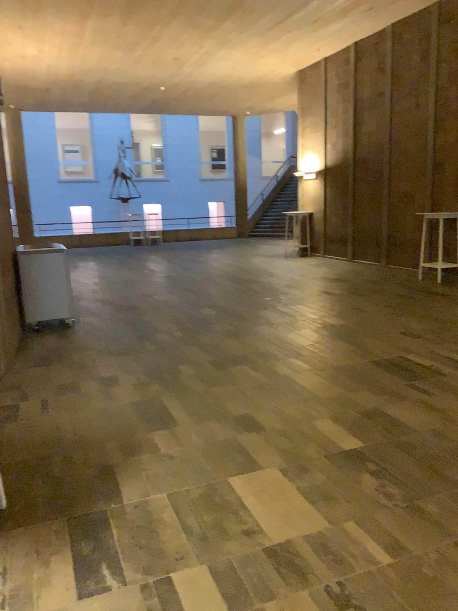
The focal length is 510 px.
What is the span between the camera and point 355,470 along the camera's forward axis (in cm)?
286

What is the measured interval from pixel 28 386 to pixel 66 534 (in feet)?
7.03

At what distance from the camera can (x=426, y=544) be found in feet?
7.37

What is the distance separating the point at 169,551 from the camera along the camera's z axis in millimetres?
2250

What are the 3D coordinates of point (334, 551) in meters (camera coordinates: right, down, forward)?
(0.46, 1.10, 2.21)

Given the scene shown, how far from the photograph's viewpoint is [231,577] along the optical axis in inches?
81.3

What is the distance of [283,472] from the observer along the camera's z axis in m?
2.86

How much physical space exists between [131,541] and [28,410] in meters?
1.86

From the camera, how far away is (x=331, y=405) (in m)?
3.77

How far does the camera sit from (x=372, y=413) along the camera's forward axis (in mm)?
3625

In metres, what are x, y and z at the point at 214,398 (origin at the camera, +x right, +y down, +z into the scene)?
(-0.10, 0.78, 3.95)

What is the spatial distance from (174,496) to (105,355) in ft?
8.18

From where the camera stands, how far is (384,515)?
2.45 meters

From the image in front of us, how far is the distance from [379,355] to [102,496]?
3114mm

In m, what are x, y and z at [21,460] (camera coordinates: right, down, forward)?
(-1.26, 0.99, 3.09)

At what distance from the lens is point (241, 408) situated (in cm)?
377
